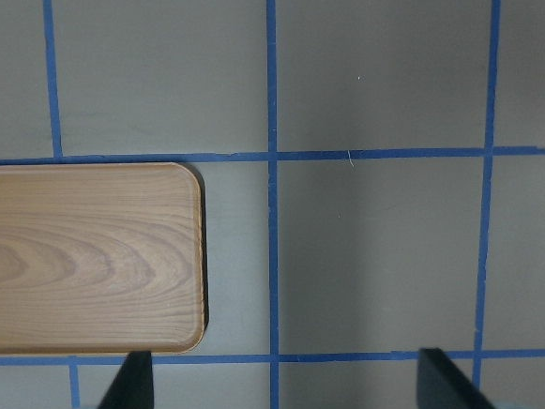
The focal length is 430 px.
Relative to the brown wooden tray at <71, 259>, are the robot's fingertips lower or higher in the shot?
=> Lower.
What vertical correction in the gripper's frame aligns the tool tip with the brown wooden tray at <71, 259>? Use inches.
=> Down 1.8 in.
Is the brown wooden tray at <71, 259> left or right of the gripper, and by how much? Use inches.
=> Left 8.7 in.
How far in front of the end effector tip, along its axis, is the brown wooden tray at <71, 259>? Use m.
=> ~0.340 m.
